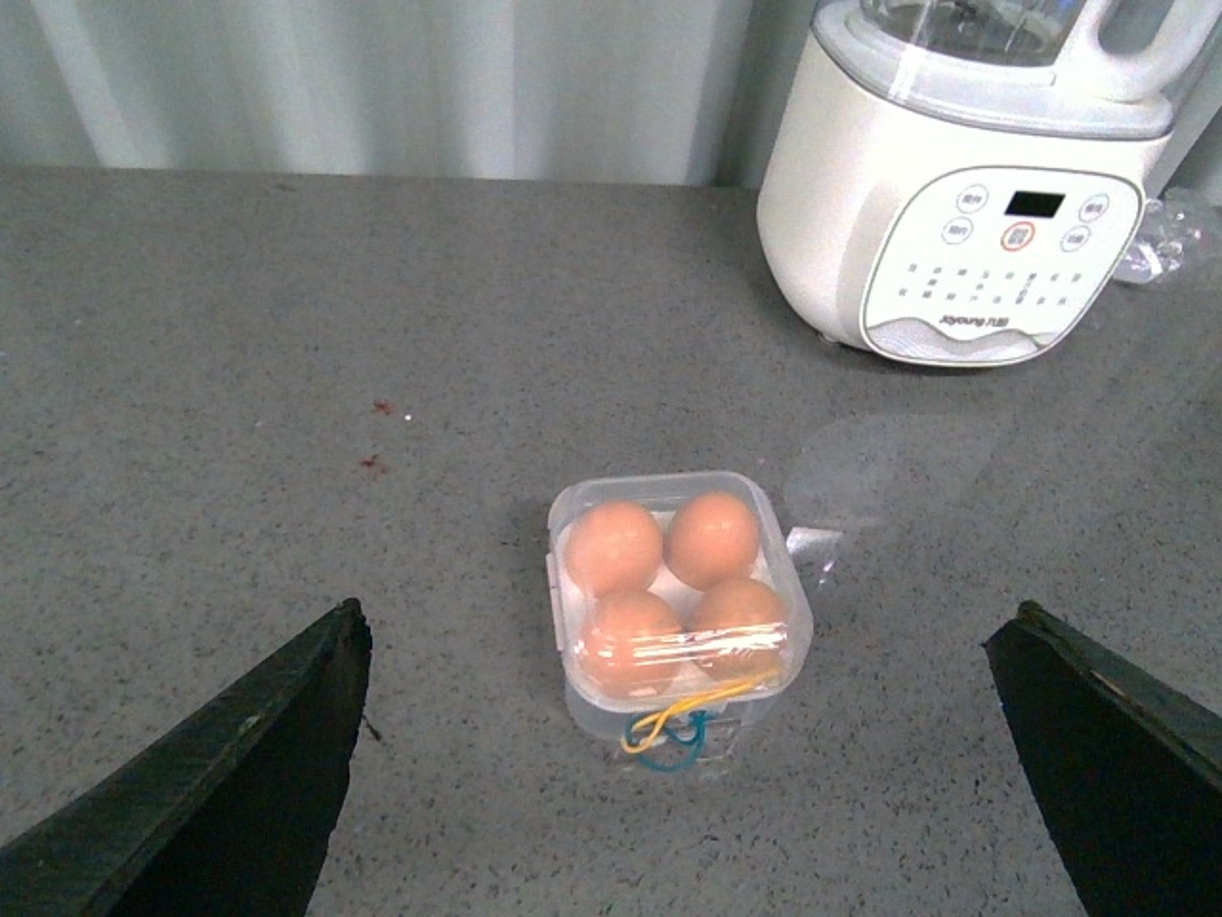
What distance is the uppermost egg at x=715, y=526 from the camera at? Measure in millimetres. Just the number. 331
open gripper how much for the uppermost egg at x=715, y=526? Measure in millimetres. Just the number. 43
